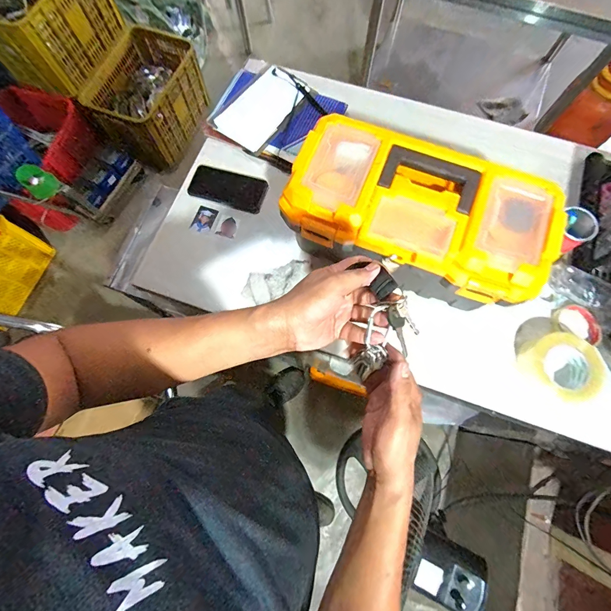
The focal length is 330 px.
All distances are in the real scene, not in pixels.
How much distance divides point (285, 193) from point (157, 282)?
14.57 inches

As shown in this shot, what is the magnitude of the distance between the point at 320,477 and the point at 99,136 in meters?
1.80

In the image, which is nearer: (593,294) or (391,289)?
(391,289)

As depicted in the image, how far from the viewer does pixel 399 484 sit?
33.7 centimetres

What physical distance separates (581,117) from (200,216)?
168.8cm

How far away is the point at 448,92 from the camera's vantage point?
7.229 feet

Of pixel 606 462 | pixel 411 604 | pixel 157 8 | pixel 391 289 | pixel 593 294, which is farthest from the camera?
pixel 157 8

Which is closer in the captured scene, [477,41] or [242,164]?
[242,164]

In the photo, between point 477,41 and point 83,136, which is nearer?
point 83,136

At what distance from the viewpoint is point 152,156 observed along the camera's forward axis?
5.570 ft

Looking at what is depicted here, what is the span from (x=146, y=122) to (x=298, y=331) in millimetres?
1682

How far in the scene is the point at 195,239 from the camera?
0.72m

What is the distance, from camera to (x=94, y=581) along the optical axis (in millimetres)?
173

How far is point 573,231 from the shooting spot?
24.51 inches

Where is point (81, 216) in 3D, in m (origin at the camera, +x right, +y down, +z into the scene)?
(-1.113, -0.443, 1.659)

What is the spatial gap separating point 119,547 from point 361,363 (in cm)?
25.9

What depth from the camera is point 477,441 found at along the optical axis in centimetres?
125.5

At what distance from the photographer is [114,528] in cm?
19.5

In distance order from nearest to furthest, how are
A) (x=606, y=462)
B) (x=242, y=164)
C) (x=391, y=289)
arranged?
(x=391, y=289), (x=242, y=164), (x=606, y=462)

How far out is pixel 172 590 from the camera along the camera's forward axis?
203 mm

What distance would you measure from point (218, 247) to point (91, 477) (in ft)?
1.88

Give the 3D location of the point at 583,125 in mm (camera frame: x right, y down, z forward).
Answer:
(1210, -786, 1451)

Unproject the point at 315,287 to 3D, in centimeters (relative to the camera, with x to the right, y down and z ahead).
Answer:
(1.0, -1.8, 33.4)
